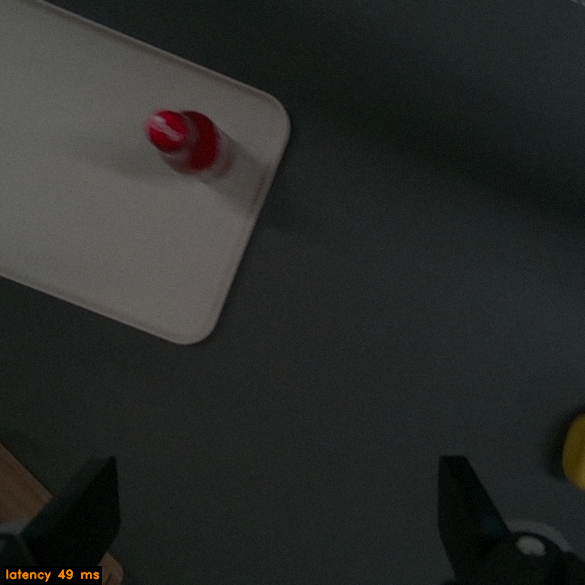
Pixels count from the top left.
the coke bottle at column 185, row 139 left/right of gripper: left
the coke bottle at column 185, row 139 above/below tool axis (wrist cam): up 0.126 meters
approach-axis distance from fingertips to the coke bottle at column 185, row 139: 0.273 meters
